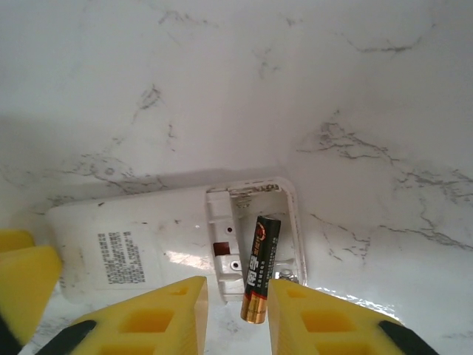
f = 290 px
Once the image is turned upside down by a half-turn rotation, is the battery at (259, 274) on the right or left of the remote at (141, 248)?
left
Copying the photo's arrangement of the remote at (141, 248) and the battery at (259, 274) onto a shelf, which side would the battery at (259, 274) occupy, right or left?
right
